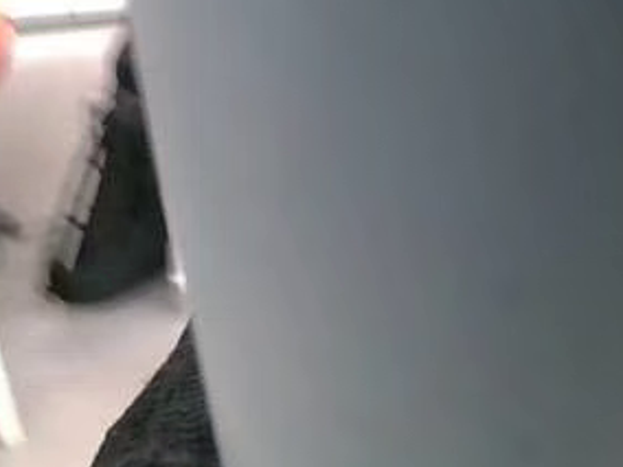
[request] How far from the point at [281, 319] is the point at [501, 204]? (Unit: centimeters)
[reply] 1.7 cm.
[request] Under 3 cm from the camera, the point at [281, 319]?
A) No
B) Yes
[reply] A) No
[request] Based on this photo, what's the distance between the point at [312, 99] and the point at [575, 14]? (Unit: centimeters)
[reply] 1.5 cm.
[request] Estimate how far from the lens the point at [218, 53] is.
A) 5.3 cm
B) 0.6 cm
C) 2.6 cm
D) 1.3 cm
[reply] A) 5.3 cm
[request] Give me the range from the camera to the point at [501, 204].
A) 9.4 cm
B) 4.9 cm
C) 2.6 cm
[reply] B) 4.9 cm
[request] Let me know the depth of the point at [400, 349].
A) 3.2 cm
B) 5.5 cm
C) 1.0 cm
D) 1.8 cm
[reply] B) 5.5 cm
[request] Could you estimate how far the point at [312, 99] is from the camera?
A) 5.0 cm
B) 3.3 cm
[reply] A) 5.0 cm
